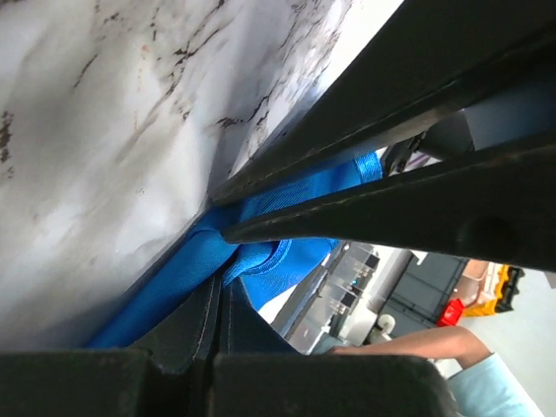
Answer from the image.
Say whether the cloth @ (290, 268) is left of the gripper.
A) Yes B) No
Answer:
B
